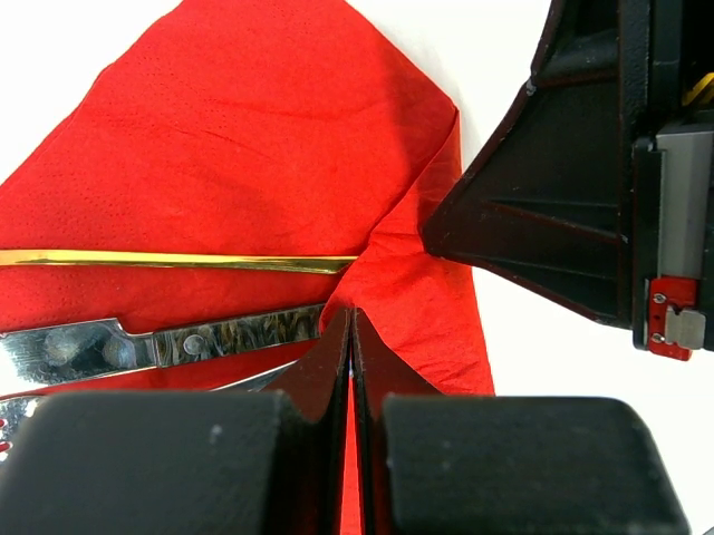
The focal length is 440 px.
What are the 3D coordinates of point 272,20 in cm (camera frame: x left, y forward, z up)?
(2.9, 14.7, 8.4)

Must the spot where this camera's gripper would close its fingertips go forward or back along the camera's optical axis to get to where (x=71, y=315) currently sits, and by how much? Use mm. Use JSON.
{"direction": "back", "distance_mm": 20}

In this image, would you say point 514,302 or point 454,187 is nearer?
point 454,187

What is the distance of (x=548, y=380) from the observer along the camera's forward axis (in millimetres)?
196

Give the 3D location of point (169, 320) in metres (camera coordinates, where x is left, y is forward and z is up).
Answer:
(0.060, 0.138, -0.016)

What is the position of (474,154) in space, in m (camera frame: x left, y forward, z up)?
(-0.047, 0.178, 0.047)

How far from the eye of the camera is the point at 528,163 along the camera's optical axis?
118 millimetres

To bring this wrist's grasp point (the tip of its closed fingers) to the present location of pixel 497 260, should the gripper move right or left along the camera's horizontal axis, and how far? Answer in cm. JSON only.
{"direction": "right", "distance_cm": 4.9}

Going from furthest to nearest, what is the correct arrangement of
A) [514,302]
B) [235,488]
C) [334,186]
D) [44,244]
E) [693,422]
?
[693,422] → [514,302] → [334,186] → [44,244] → [235,488]

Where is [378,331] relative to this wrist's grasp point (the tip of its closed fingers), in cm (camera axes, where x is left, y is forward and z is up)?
(-1.1, 1.0, -0.4)

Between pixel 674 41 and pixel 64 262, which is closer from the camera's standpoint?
pixel 674 41

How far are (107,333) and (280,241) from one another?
60 millimetres

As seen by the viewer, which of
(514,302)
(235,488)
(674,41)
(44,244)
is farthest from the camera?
(514,302)

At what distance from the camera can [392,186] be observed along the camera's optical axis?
16.4 centimetres

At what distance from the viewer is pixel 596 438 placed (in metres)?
0.032

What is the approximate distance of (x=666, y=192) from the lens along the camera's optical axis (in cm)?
8.0

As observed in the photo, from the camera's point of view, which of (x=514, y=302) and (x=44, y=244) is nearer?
(x=44, y=244)

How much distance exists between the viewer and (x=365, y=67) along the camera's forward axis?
158mm

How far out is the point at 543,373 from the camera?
0.195 metres

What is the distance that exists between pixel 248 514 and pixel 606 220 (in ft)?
0.342

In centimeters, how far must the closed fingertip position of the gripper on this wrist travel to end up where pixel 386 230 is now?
3.8

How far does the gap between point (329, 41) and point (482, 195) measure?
7.7 centimetres

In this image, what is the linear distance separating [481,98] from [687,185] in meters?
0.116

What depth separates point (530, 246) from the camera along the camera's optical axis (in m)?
0.131

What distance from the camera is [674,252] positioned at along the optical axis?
3.30 inches

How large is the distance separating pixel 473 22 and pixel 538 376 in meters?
0.152

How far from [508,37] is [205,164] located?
0.443 feet
